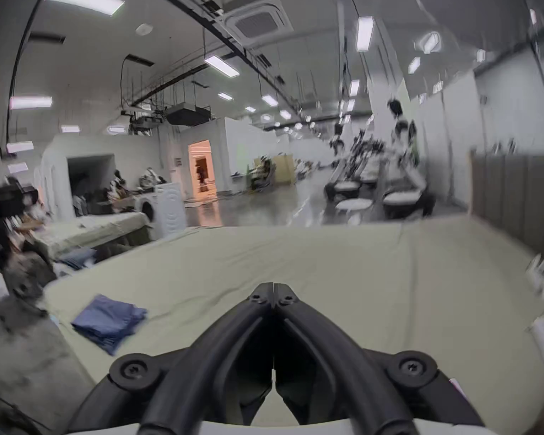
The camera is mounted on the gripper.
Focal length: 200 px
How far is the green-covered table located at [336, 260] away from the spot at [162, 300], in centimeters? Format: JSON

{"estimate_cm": 60.8}

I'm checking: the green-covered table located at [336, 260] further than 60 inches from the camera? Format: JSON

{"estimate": false}

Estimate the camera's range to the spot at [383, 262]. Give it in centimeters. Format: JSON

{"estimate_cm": 62.9}

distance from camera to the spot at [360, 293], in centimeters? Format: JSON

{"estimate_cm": 50.0}

